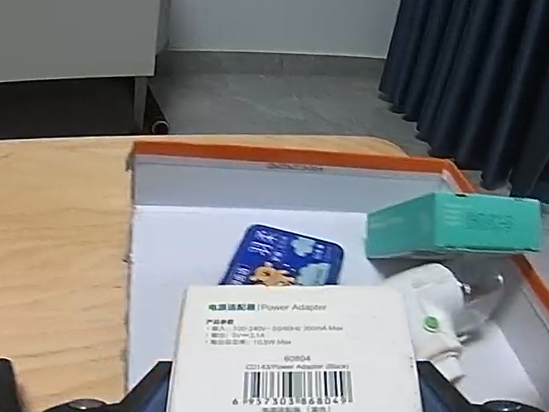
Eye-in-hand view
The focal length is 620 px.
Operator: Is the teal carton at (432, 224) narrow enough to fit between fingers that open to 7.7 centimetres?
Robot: Yes
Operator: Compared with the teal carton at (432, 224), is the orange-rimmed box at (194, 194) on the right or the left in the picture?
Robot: Left
